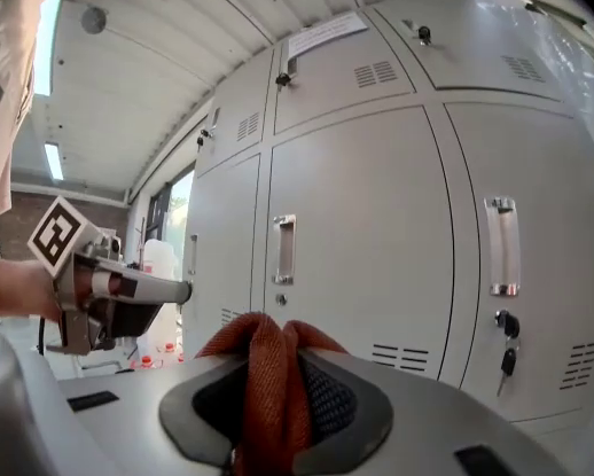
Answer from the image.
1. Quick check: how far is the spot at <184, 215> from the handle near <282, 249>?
Approx. 2.403 meters
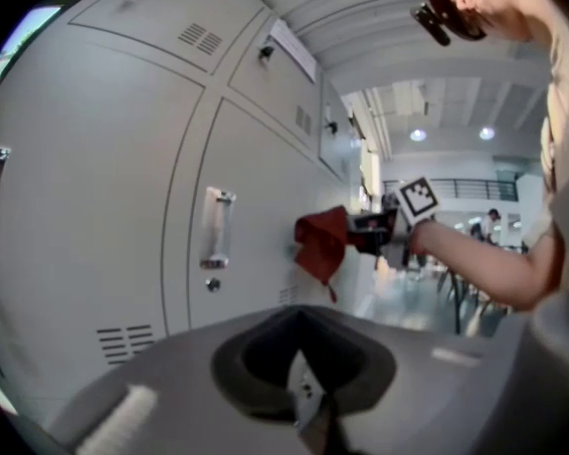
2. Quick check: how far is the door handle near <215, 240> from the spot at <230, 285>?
Approx. 0.073 meters
